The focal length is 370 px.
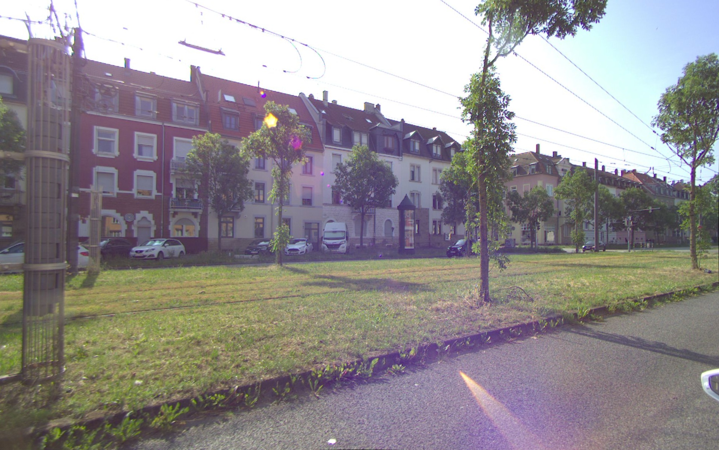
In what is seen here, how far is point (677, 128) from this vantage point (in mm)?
14230

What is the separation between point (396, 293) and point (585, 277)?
6066mm

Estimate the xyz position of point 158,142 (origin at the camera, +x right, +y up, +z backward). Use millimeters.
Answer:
(-17740, 7146, -32081)

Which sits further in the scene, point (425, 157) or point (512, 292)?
point (425, 157)

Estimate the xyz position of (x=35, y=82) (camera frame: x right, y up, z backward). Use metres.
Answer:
(-2.80, 1.19, -3.16)

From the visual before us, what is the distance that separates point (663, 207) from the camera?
73.9 m

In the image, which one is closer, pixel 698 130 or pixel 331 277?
pixel 331 277

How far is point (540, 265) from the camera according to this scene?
15122 millimetres

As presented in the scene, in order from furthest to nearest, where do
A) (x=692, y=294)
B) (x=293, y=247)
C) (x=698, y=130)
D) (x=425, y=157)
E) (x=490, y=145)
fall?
(x=425, y=157) → (x=293, y=247) → (x=698, y=130) → (x=692, y=294) → (x=490, y=145)

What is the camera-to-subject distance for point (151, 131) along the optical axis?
31824 millimetres

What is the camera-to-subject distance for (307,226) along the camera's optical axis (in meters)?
40.2

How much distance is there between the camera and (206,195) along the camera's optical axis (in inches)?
1094

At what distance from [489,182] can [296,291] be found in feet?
16.1

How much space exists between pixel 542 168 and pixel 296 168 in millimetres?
47317

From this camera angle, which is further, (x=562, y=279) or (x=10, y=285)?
(x=562, y=279)

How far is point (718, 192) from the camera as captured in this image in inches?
2150

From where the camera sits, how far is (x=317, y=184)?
1605 inches

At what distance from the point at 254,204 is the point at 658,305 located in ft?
111

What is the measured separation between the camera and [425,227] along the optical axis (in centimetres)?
4960

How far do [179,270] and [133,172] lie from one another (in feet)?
73.3

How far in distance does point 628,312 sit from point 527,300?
1873 millimetres

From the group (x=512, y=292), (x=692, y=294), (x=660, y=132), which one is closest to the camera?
(x=512, y=292)

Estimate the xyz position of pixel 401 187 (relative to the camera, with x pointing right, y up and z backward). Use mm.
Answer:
(4986, 4920, -47315)
